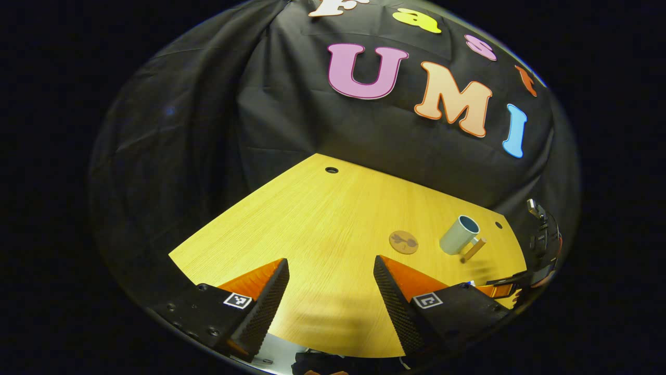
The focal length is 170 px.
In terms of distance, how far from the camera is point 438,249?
35.2 cm

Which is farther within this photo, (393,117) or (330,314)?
(393,117)

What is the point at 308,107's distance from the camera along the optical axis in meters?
0.611

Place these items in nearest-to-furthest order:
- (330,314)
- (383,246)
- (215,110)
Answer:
(330,314) → (383,246) → (215,110)

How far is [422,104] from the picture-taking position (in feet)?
1.556

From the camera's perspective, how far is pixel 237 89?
536 mm

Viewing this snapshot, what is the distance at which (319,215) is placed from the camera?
0.400 meters

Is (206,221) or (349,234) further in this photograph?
(206,221)

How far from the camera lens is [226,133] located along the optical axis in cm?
61.3

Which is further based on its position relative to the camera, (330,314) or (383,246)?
(383,246)

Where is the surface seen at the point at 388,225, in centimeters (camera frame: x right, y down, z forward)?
(14.7, 10.0, 41.3)

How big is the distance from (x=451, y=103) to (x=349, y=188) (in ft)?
1.782

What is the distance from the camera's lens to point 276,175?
0.791m

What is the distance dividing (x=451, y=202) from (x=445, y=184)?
0.316 ft

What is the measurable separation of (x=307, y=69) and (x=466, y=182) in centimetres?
86.2

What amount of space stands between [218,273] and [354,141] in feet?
2.196

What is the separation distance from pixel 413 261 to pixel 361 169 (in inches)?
19.23

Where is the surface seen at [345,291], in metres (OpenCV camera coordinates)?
(0.020, 0.193, 0.236)

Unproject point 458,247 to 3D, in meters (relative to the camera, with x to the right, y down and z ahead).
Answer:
(0.317, 0.160, 0.311)

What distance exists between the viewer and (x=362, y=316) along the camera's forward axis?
0.193 meters

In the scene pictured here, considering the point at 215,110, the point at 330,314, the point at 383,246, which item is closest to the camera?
the point at 330,314

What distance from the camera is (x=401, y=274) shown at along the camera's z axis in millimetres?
105

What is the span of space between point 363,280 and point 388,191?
38.8 centimetres
